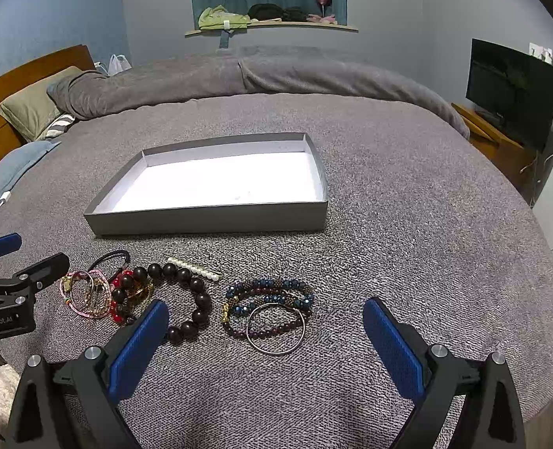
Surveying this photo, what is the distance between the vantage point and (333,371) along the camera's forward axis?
0.163 m

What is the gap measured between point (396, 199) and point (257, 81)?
661mm

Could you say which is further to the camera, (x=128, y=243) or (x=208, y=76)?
(x=208, y=76)

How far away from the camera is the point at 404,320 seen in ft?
0.612

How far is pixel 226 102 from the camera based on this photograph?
2.227 ft

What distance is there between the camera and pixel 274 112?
1.849 feet

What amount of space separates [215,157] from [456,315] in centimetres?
40.8

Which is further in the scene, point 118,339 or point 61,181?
point 61,181

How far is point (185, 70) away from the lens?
83.1 cm

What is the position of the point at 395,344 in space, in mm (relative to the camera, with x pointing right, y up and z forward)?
(47, -46, 77)

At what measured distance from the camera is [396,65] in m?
1.816

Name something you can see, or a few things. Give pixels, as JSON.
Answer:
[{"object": "thin metal bangle", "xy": [276, 326]}]

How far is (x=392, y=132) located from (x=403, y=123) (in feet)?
0.338

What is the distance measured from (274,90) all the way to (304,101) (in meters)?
0.154

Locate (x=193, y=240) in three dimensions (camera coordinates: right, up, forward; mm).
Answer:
(-87, -17, 244)

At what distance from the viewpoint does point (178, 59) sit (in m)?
1.113

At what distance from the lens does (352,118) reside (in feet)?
1.719

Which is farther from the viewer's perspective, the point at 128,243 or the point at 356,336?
the point at 128,243
